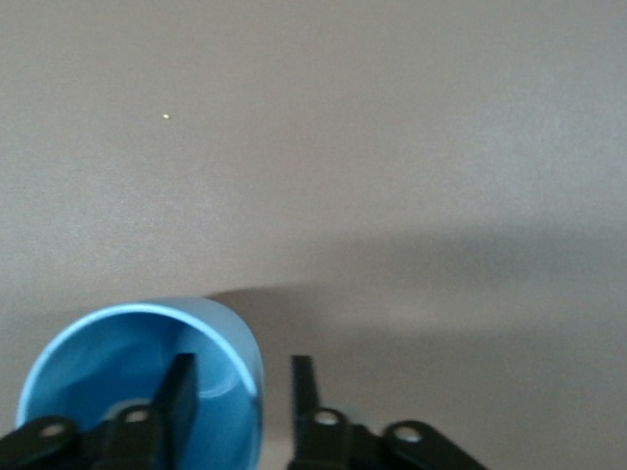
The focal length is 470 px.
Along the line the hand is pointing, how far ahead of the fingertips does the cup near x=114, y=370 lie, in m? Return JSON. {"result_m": 0.027}
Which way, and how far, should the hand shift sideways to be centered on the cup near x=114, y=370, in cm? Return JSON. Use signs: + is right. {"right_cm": -5.5}
